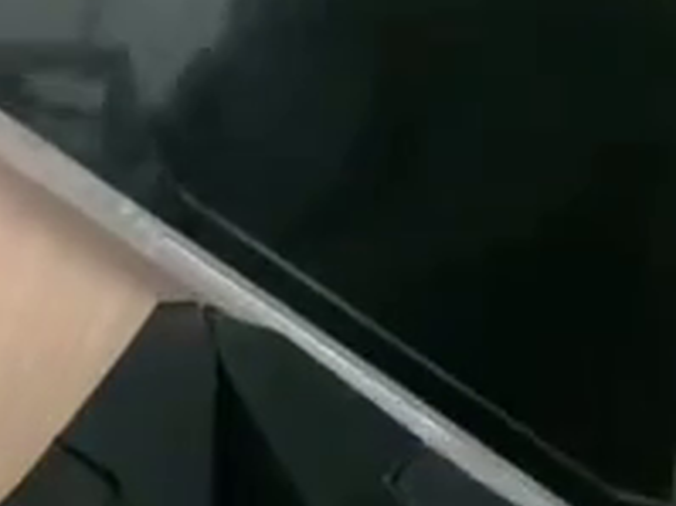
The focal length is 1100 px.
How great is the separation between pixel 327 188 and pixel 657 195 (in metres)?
0.032

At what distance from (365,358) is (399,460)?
0.030 meters

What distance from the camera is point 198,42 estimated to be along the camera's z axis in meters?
0.109

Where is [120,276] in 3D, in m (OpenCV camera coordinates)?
(-0.020, 0.002, 0.102)

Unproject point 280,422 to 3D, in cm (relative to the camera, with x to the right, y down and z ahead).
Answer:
(-0.4, 1.2, 8.2)

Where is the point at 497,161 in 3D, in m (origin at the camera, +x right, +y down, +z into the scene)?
(0.015, -0.009, 0.113)

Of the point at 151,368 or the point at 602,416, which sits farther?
the point at 602,416

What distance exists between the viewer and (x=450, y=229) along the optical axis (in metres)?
0.110

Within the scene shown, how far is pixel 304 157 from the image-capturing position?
109 millimetres

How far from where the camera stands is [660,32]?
11.9cm

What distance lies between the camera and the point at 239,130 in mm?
108

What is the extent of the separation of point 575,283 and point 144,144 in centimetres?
4.3

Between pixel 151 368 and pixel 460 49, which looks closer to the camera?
pixel 151 368

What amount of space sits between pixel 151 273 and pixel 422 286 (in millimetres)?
26

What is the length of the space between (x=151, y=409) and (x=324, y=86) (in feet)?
0.140

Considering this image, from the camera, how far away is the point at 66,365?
10.0cm

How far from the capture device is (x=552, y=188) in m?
0.114

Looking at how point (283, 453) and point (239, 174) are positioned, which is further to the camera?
point (239, 174)

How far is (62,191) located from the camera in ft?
0.336

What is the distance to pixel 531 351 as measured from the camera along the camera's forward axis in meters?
0.109
